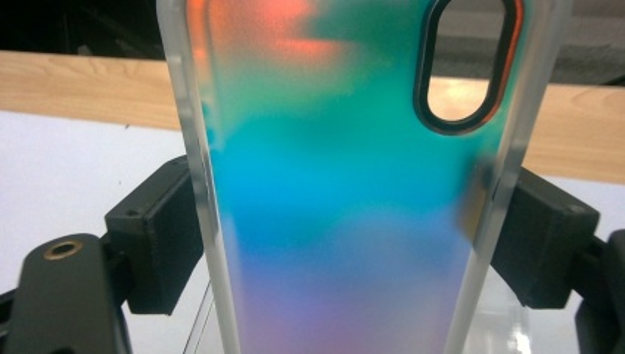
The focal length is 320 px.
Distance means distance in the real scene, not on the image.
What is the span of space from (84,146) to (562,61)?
142.0 cm

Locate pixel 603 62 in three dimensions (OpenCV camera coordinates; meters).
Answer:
(1.000, -0.391, 1.093)

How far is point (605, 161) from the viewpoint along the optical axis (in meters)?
0.217

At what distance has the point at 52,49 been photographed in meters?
1.179

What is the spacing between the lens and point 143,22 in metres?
1.278

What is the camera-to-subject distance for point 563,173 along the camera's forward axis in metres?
0.217

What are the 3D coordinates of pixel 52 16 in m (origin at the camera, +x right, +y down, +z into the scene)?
(-0.918, -0.565, 1.126)

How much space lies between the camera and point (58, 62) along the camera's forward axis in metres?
0.369

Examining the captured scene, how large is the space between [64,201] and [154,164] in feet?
0.228

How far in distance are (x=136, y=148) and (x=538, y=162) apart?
300mm

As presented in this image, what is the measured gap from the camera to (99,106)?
0.317 meters

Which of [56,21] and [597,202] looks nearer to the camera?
[597,202]

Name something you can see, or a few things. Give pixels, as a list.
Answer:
- iridescent phone case (347,183)

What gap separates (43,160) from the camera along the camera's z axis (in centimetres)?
26.0

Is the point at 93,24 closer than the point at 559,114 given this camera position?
No

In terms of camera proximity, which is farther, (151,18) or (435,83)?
(151,18)

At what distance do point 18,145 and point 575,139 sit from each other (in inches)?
17.48

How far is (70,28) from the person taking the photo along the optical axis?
1169 millimetres
